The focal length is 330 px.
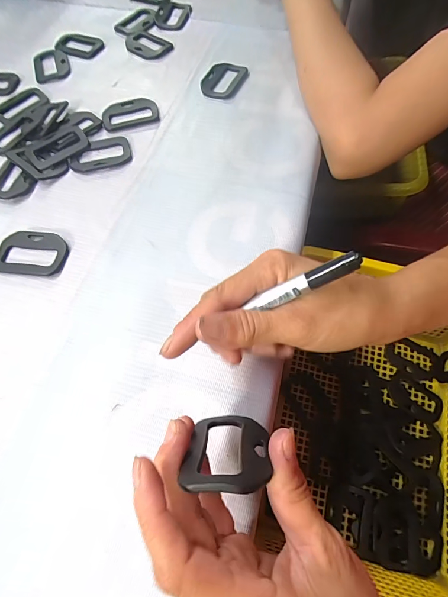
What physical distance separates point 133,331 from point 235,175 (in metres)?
0.18

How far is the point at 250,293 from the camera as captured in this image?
0.610ft

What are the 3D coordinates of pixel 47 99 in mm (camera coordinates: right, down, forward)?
(-202, -228, 381)

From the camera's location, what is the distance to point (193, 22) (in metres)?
0.45

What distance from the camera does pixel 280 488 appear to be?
0.15 meters

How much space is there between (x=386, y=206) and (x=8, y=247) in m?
0.57

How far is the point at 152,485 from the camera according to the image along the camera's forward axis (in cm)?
13.3

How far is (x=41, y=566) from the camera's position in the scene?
189 mm

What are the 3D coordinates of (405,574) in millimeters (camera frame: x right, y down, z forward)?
(172, 262, 317)

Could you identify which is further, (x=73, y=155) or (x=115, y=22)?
(x=115, y=22)

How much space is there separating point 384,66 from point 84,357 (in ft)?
2.51

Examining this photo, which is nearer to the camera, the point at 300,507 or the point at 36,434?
the point at 300,507

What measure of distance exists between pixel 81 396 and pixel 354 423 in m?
0.30

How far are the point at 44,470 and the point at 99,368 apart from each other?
0.07 meters

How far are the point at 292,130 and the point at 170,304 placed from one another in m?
0.23

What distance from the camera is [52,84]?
15.58 inches

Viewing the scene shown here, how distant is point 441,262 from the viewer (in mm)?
206

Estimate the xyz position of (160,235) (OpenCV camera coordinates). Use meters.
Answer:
(-0.056, -0.055, 0.296)

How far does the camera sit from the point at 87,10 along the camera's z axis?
18.65 inches

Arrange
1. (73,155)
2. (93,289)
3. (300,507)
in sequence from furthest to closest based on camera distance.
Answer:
(73,155)
(93,289)
(300,507)

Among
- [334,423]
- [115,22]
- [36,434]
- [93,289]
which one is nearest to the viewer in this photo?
[36,434]

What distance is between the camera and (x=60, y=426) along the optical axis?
225 millimetres

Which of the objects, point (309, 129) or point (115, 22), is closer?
point (309, 129)
